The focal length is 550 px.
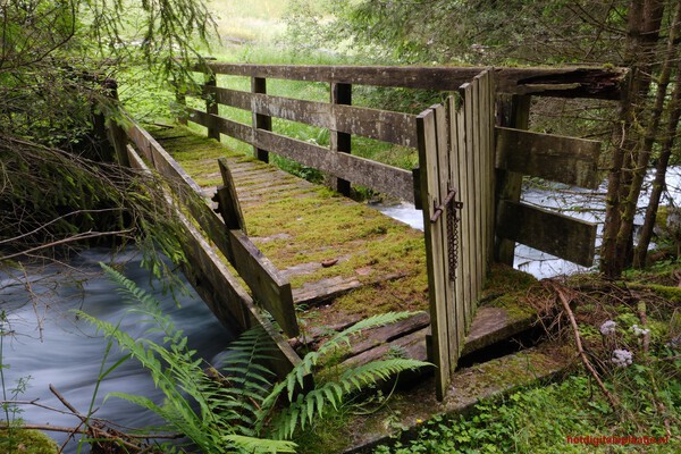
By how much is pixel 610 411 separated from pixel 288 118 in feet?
16.6

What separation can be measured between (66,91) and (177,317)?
289 cm

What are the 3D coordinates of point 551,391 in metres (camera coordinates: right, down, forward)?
(1.20, 0.93, 3.12)

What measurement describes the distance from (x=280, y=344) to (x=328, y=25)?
48.0 feet

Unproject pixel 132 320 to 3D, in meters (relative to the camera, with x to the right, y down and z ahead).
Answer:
(-2.23, 1.00, 5.88)

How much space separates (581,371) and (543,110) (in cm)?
374

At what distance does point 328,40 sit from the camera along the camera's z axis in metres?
14.3

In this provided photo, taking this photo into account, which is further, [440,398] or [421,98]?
[421,98]

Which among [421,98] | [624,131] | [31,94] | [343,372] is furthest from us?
[421,98]

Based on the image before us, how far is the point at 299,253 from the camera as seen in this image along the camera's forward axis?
4656mm

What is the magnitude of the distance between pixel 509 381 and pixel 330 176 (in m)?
3.93

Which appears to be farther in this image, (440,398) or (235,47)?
(235,47)

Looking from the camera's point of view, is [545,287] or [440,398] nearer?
[440,398]

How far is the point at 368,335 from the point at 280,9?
30982mm

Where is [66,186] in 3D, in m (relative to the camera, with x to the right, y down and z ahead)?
(-1.83, -0.27, 3.66)

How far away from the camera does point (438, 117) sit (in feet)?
8.49

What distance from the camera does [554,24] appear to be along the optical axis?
22.6 ft

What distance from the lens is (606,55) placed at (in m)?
6.28

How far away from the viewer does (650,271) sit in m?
5.95

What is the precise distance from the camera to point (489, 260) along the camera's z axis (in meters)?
4.06

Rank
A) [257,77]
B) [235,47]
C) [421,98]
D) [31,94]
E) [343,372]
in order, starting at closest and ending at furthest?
[343,372] < [31,94] < [257,77] < [421,98] < [235,47]

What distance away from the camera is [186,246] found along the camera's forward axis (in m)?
5.13

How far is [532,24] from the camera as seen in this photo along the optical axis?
7.32 m
